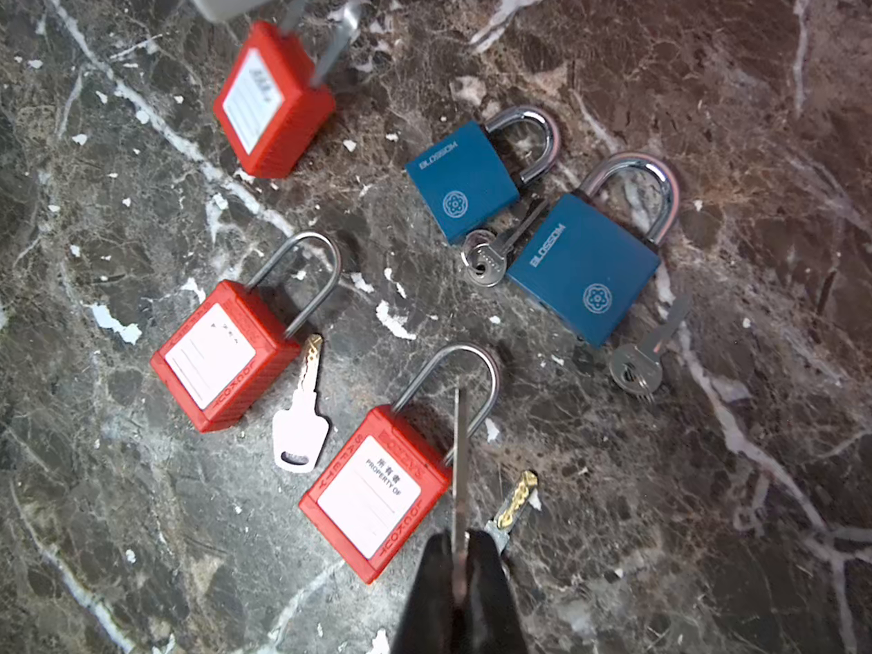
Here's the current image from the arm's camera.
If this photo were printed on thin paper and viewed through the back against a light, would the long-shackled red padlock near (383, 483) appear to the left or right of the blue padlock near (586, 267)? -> right
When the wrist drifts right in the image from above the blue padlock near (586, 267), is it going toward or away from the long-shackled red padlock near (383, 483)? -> away from
